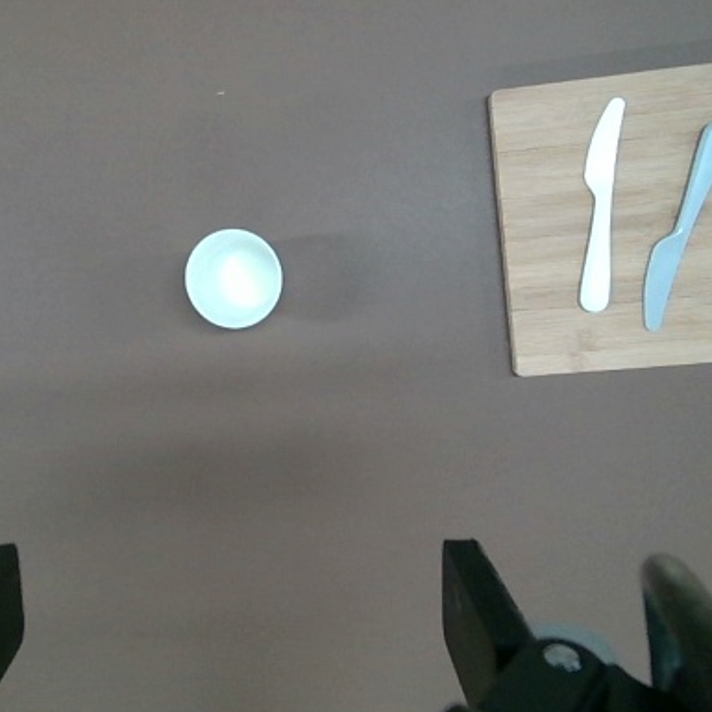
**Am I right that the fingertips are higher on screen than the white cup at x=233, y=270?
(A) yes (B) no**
(B) no

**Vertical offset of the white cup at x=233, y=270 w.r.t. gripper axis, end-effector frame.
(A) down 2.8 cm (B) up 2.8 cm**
(B) up 2.8 cm

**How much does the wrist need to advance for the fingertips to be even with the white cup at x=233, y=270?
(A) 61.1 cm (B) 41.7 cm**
(B) 41.7 cm

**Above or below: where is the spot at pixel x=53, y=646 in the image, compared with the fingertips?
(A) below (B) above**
(A) below

